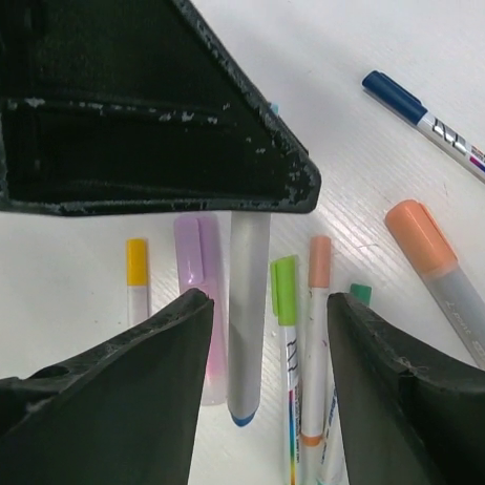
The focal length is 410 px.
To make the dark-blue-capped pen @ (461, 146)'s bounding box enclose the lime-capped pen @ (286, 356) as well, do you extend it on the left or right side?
Left
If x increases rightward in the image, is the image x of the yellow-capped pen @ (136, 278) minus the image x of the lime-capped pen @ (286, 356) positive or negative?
Negative
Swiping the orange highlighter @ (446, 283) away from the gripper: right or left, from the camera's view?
Right
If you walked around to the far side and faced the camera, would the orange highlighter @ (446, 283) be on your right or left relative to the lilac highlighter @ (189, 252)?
Left
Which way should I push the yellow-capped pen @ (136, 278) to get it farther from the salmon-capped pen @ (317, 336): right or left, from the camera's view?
Left
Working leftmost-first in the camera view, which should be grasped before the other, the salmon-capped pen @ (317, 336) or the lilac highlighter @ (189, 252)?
The lilac highlighter
